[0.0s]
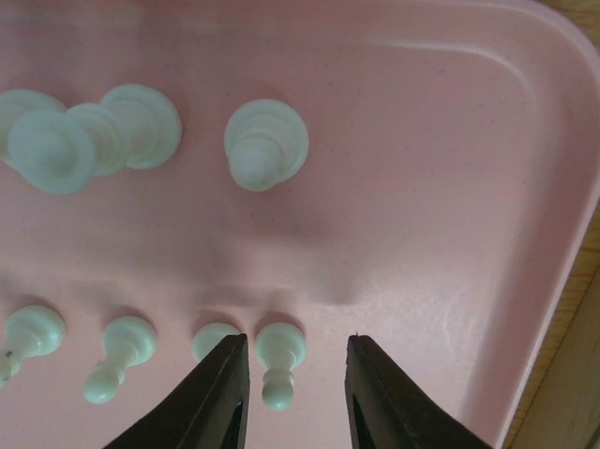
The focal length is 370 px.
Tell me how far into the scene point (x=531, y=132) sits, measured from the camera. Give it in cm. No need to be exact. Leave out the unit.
9
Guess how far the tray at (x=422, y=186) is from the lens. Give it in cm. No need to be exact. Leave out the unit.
9
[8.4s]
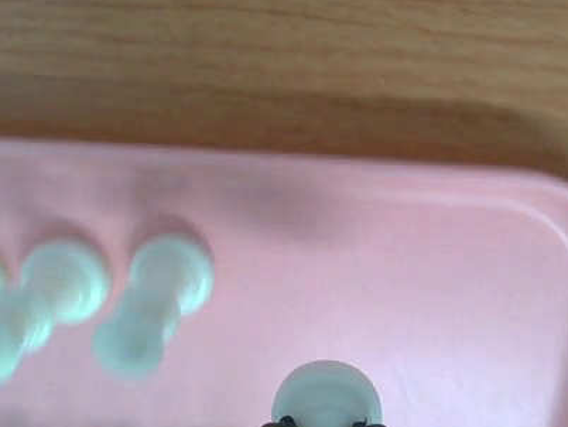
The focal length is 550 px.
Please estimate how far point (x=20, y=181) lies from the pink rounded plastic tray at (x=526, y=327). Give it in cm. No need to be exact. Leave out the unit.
12
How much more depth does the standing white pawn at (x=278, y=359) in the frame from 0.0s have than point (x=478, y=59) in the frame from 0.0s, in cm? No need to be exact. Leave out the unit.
2
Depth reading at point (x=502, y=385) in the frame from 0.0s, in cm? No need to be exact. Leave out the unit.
11
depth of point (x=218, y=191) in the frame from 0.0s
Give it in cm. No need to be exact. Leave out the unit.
10
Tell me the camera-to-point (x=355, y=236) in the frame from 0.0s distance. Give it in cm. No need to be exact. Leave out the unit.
10
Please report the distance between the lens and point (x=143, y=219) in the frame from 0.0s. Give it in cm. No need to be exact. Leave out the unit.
10
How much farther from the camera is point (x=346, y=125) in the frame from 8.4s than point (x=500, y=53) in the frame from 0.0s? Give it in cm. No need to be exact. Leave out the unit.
4
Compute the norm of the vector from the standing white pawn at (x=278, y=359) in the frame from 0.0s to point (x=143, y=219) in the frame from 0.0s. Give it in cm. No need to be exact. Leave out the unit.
5
